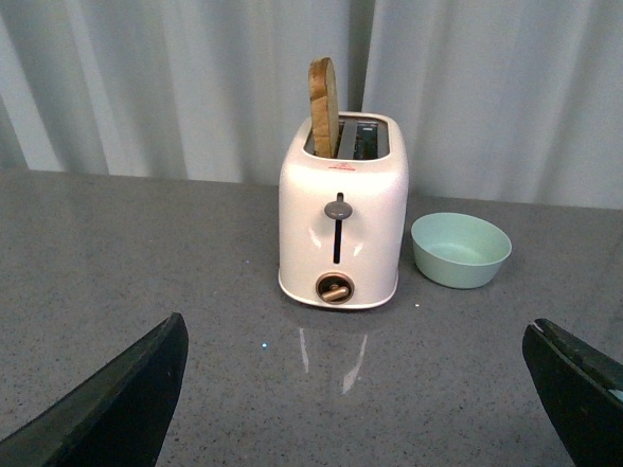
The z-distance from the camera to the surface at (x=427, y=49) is 60.2 centimetres.
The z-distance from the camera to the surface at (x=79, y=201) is 69.5 centimetres.
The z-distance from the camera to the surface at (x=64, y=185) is 75.0 centimetres.
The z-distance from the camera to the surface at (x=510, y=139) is 66.0 centimetres.
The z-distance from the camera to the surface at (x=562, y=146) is 65.7 centimetres.
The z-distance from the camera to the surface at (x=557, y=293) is 49.5 centimetres.
